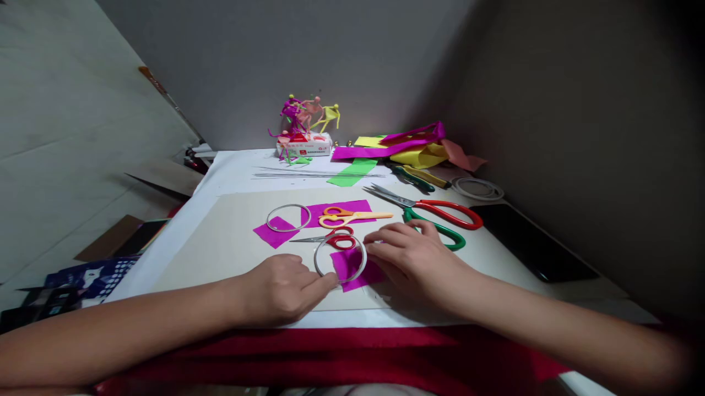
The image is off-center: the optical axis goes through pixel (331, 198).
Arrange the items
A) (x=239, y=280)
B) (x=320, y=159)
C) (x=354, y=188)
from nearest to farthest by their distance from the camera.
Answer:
(x=239, y=280), (x=354, y=188), (x=320, y=159)

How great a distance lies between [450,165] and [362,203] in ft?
1.01

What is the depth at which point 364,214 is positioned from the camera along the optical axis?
316 mm

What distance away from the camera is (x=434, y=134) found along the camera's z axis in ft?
1.28

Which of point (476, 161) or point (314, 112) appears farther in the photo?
point (314, 112)

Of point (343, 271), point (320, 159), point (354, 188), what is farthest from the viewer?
point (320, 159)

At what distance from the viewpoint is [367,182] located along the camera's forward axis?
41.0 centimetres

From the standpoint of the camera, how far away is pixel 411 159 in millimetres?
440

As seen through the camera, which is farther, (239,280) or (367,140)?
(367,140)

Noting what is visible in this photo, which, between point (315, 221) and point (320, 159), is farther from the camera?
point (320, 159)

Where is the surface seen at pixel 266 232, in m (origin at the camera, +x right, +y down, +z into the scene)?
(-0.115, 0.081, 0.304)

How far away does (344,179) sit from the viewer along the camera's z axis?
43.2cm

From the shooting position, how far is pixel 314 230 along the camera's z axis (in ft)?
0.98

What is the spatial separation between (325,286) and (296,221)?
164 mm

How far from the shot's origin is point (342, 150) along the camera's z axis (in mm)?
517

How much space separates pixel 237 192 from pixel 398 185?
0.38 metres

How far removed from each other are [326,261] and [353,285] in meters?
0.05

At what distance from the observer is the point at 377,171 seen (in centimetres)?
45.5

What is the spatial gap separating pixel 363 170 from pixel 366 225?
235mm

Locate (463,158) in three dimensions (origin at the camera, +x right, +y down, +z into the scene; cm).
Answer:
(30.6, -12.4, 39.8)

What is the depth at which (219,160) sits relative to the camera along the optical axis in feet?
1.88

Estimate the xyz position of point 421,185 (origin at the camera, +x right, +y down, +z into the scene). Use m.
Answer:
(0.196, -0.038, 0.373)

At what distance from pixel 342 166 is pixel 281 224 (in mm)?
282
